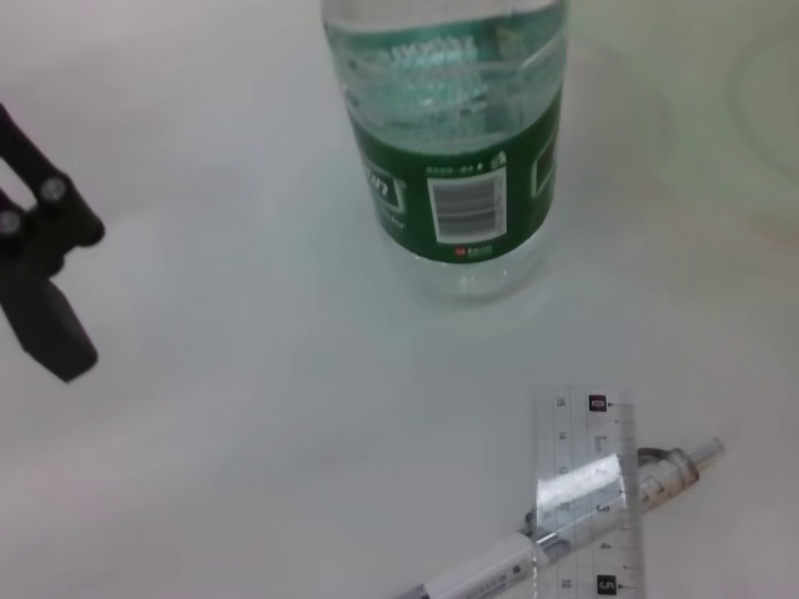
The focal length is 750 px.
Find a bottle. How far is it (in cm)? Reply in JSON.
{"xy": [450, 137], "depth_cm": 18.7}
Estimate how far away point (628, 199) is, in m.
0.273
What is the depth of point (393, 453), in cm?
23.6
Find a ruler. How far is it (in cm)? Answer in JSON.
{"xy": [587, 498], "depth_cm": 21.6}
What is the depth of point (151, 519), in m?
0.235
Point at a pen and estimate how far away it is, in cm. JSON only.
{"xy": [501, 567], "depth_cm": 20.8}
